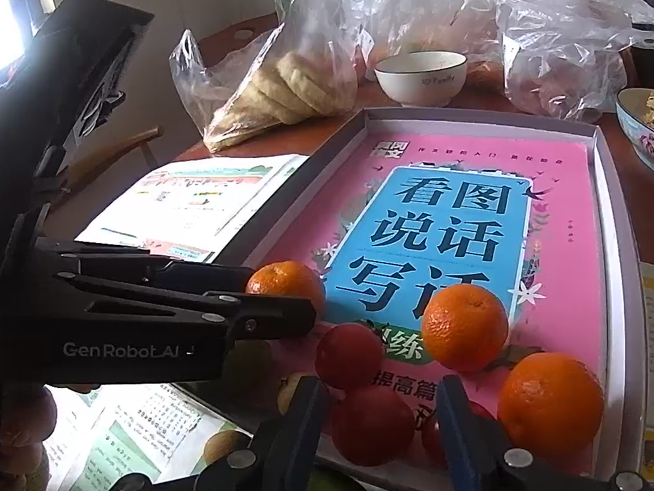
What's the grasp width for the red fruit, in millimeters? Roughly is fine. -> 33 millimeters.
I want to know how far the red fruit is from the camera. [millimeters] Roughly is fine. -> 131 millimeters.
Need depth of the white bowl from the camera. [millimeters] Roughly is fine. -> 365 millimeters.
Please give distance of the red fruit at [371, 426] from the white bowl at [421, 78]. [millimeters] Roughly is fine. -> 366 millimeters.
